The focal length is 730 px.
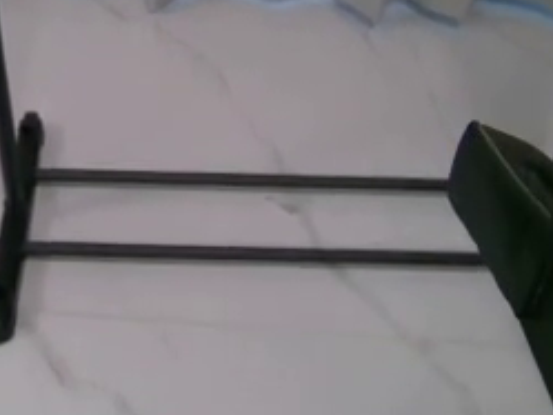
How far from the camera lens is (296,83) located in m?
1.300

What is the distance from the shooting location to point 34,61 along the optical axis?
122.9cm

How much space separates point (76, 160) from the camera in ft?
3.525

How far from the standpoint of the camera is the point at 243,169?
112.2cm

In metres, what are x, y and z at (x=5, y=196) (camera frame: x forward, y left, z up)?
(0.931, 0.366, 0.014)

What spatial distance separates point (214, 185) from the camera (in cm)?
107.8

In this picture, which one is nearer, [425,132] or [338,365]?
[338,365]

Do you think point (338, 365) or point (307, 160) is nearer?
point (338, 365)

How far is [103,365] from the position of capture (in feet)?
2.765

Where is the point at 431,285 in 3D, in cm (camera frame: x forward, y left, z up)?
(101.8, -19.8, -10.1)

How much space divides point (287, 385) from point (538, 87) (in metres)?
0.805

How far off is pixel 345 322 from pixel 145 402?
0.911 ft

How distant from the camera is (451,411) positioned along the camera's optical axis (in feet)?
2.927

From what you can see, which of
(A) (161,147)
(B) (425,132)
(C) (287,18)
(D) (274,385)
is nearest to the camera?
(D) (274,385)

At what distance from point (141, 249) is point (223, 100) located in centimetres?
37.3

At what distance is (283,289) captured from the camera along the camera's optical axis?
971mm

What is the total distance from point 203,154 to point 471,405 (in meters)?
0.508

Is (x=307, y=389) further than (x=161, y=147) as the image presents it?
No

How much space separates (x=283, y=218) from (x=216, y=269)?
14.3cm

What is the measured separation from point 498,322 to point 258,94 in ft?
1.732

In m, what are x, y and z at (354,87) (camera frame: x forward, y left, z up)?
(1.314, -0.132, 0.213)

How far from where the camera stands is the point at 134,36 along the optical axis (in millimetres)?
1329

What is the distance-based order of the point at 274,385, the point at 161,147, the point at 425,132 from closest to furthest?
the point at 274,385, the point at 161,147, the point at 425,132
